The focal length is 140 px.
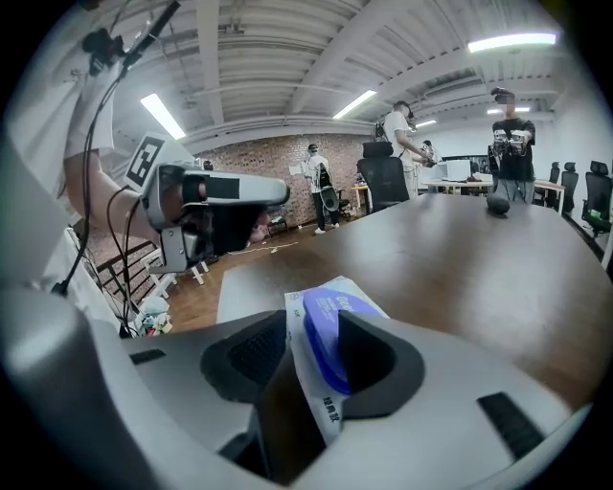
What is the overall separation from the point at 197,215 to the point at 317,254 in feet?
0.909

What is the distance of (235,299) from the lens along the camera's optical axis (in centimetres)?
25.6

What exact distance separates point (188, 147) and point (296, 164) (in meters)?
2.599

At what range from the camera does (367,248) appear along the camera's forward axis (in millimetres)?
330

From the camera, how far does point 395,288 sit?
194 mm

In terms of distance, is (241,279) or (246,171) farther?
(246,171)

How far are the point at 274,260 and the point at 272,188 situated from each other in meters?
0.277

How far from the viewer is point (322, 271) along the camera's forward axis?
0.941 ft

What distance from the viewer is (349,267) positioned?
10.92 inches

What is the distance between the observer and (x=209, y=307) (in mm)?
1469

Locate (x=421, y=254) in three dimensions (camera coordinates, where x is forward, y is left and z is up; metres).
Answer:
(0.249, -0.231, -0.027)

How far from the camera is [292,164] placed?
11.180 ft

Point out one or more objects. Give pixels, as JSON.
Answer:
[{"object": "pack", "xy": [324, 407]}]

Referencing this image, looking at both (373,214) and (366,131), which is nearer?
(373,214)

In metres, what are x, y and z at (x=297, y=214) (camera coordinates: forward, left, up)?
(3.807, 0.283, 0.696)

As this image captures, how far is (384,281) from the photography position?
0.698ft

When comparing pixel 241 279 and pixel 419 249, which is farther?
pixel 241 279

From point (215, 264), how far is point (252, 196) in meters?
3.141
